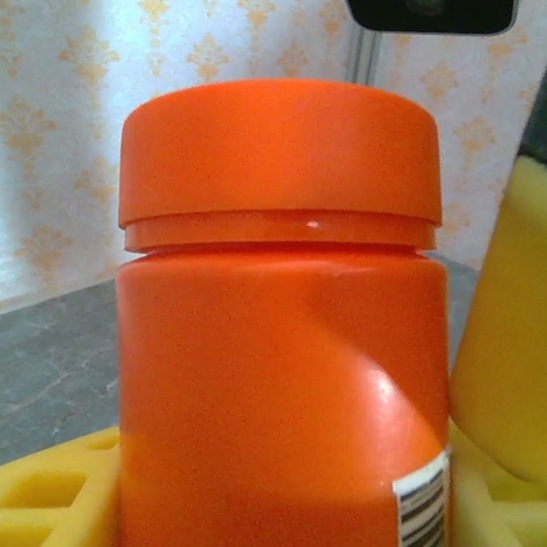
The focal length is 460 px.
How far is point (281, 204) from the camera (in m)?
0.05
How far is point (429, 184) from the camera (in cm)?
6.2
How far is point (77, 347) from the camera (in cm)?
39.9
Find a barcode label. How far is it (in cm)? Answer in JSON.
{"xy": [421, 491], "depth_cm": 5.6}
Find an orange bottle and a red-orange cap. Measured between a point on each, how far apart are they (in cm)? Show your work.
Orange bottle: at (284, 327), depth ≈ 5.3 cm
Red-orange cap: at (250, 146), depth ≈ 5.2 cm
Gap across the image ≈ 2.1 cm
Depth gap = 5.3 - 5.2 = 0.1 cm
Straight-line distance = √(gap across the image² + depth gap²) = √(2.1² + 0.1²) = 2.1 cm
